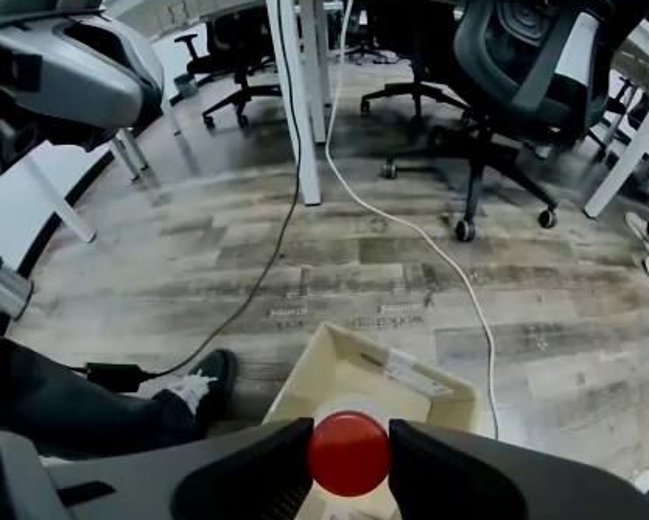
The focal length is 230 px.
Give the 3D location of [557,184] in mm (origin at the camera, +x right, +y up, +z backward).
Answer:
(1082, 418, -801)

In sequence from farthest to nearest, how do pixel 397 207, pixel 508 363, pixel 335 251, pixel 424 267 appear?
pixel 397 207 → pixel 335 251 → pixel 424 267 → pixel 508 363

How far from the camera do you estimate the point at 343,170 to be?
93.6 cm

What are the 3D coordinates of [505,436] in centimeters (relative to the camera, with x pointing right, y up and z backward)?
(37.1, -35.9, -31.3)

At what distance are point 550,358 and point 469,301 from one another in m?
0.26

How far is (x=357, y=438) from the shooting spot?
0.253 feet

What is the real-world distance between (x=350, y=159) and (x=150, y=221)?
2.911 ft

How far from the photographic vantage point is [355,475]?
6.7cm

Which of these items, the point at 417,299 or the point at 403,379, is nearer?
the point at 403,379

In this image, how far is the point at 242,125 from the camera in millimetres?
1391

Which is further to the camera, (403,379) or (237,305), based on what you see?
(237,305)

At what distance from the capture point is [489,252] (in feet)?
1.98

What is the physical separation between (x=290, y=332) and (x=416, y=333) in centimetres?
30.0

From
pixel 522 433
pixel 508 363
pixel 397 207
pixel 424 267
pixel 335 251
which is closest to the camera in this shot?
pixel 522 433

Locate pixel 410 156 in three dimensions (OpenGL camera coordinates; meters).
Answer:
(0.295, 0.381, -0.795)

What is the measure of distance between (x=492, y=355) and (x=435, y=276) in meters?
0.25

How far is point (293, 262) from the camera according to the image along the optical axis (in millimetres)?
673

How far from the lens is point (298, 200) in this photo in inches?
33.29

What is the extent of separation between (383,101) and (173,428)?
73.46 inches

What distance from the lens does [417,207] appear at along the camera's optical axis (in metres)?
0.75

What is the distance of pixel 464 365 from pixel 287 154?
3.510 ft

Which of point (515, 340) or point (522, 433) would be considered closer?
point (522, 433)

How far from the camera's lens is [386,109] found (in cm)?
134.1
